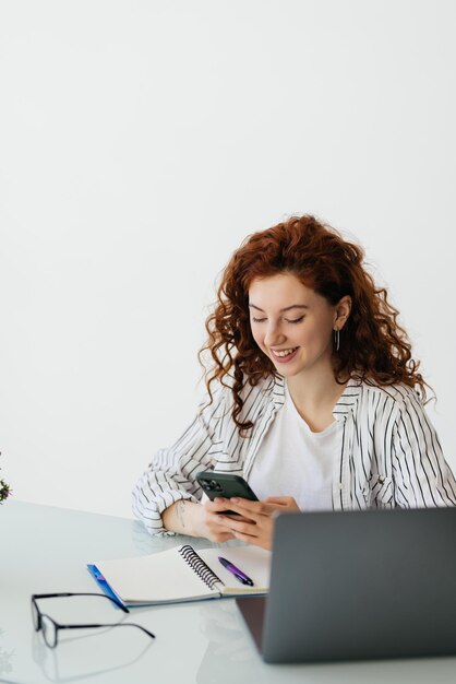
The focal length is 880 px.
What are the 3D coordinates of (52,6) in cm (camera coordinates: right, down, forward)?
(-84, -162, 425)

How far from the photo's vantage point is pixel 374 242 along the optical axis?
3.57 m

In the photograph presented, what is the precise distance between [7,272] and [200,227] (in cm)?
115

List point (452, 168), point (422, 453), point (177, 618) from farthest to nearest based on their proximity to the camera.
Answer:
1. point (452, 168)
2. point (422, 453)
3. point (177, 618)

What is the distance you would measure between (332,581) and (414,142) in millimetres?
2591

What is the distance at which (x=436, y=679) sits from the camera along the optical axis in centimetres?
128

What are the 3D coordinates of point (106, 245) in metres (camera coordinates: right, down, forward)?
(-0.58, -0.46, 4.23)

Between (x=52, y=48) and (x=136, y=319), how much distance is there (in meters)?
1.38

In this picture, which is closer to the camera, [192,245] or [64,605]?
[64,605]

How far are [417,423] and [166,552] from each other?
699mm

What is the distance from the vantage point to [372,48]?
3535 mm

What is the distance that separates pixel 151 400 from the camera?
13.8 feet

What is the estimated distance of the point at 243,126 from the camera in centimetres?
386

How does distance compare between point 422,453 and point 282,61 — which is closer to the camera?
point 422,453

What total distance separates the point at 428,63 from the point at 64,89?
177cm

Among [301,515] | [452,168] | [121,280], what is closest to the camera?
[301,515]

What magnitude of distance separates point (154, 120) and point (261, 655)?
3.14m

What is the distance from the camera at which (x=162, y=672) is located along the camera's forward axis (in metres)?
1.28

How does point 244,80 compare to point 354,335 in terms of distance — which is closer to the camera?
point 354,335

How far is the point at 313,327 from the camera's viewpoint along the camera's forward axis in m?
2.08

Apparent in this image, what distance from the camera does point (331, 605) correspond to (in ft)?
4.05

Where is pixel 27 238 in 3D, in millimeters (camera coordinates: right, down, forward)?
(-1007, -519, 4438)

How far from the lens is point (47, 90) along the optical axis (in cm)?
429
